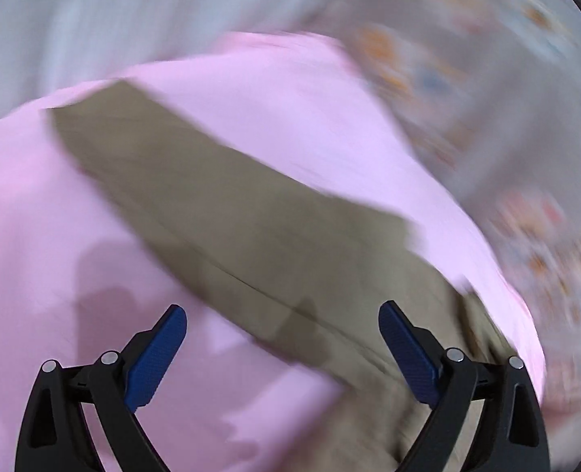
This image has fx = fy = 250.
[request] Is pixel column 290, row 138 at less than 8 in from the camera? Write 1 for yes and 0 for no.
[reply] 0
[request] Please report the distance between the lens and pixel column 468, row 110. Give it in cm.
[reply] Its depth is about 39.3 cm.
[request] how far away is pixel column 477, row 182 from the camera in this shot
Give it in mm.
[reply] Pixel column 477, row 182 sits about 479 mm away.
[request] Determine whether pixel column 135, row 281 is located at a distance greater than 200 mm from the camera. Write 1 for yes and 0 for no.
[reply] 0
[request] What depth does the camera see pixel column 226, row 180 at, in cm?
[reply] Maybe 22.0 cm.
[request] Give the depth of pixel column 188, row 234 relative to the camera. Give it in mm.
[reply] 182 mm, roughly.
